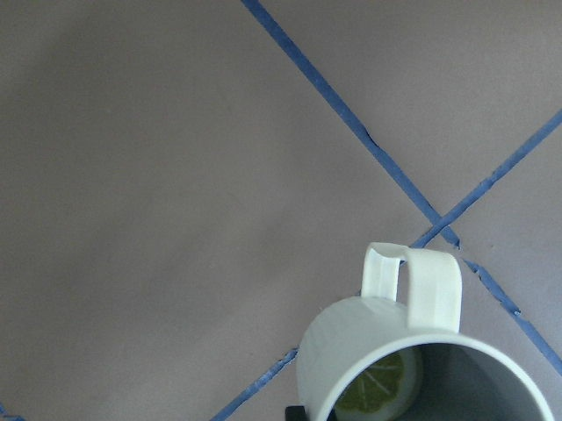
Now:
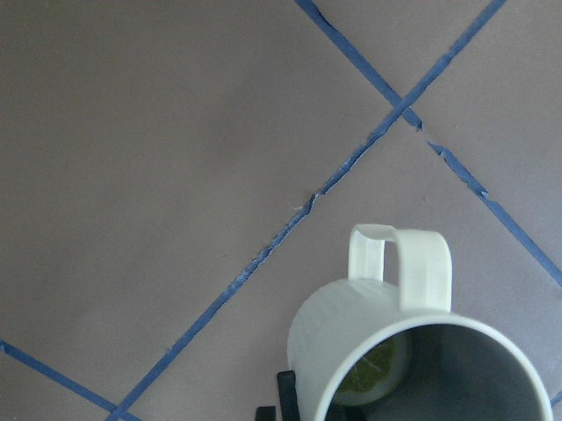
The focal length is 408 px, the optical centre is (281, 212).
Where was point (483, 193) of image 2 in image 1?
[516, 312]
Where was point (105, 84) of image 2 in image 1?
[156, 186]
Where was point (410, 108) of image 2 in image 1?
[449, 226]
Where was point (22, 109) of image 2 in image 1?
[74, 203]
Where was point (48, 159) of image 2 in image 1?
[93, 251]
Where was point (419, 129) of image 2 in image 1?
[456, 247]
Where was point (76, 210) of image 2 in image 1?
[113, 300]
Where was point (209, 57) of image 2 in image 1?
[258, 167]
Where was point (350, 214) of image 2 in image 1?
hidden
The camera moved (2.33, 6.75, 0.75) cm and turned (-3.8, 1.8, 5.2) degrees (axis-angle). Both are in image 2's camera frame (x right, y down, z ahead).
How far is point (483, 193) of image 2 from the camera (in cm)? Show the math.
Same point in image 1: (516, 312)
Lens distortion: small
With the camera's turn undone = (516, 312) rotated by (3.8, -1.8, -5.2) degrees = (503, 262)
Disparity in y = 262 − 193 = 69 px
Pixels from centre = 262 − 212 = 50 px
Depth = (focal length × move down − pixels from centre × move ahead) / disparity = (408 × 6.75 − 50 × 0.75) / 69 = (2754 − 37.5) / 69 = 2716.5 / 69 = 39.4 cm
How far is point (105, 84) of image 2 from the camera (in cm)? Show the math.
Same point in image 1: (156, 186)
Lens distortion: small
With the camera's turn undone = (156, 186) rotated by (3.8, -1.8, -5.2) degrees = (138, 171)
Disparity in y = 171 − 84 = 87 px
Pixels from centre = 171 − 212 = -41 px
Depth = (focal length × move down − pixels from centre × move ahead) / disparity = (408 × 6.75 − (-41) × 0.75) / 87 = (2754 − (-30.75)) / 87 = 2784.75 / 87 = 32.0 cm
